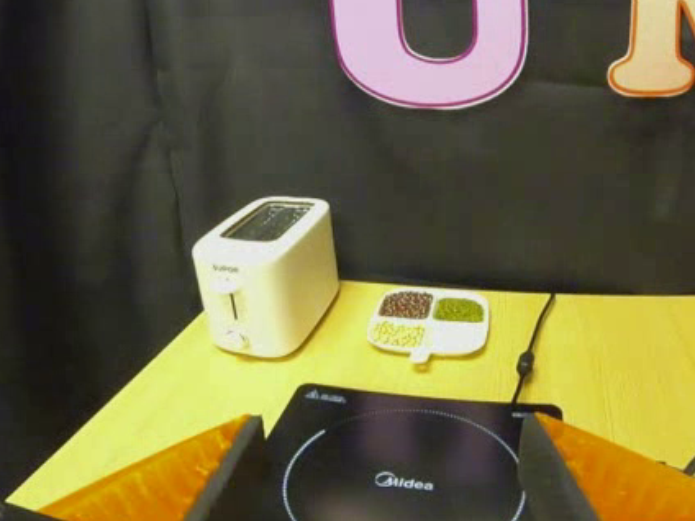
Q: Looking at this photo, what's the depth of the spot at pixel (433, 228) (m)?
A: 0.720 m
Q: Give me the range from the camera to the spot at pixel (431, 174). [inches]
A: 26.8 in
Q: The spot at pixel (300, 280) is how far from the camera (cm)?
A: 63.7 cm
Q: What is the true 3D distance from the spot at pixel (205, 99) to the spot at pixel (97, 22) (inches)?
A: 8.4 in
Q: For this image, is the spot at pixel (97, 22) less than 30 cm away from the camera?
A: no
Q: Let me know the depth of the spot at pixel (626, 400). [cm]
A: 49.2 cm
